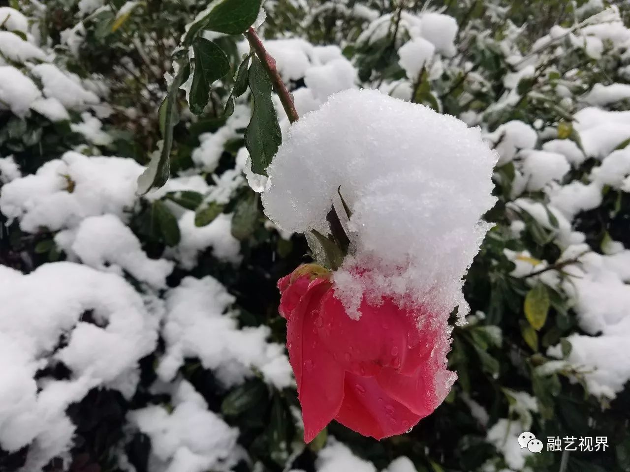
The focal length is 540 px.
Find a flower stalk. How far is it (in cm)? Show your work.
Pixel: (272, 74)
Edge pixels: (250, 27), (295, 121)
Size in the image = sqrt((295 - 250)**2 + (121 - 27)**2) = 104 px
Physical size ~ 3.5 cm
Depth = focal length * physical size / size in the image = 540 * 3.5 / 104 = 18.2 cm
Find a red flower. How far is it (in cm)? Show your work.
Pixel: (361, 359)
Edge pixels: (280, 307), (435, 407)
Size in the image = sqrt((435 - 280)**2 + (407 - 307)**2) = 184 px
Physical size ~ 6.1 cm
Depth = focal length * physical size / size in the image = 540 * 6.1 / 184 = 17.9 cm
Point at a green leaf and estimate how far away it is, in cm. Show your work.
Pixel: (162, 158)
Edge pixels: (145, 193), (184, 62)
Size in the image = sqrt((184 - 145)**2 + (193 - 62)**2) = 137 px
Physical size ~ 4.2 cm
Depth = focal length * physical size / size in the image = 540 * 4.2 / 137 = 16.6 cm
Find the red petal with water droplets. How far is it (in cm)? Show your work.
Pixel: (313, 363)
Edge pixels: (309, 283), (321, 429)
Size in the image = sqrt((321 - 309)**2 + (429 - 283)**2) = 146 px
Physical size ~ 4.8 cm
Depth = focal length * physical size / size in the image = 540 * 4.8 / 146 = 17.8 cm
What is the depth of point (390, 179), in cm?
17.9
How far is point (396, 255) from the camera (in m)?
0.175
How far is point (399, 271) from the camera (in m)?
0.177
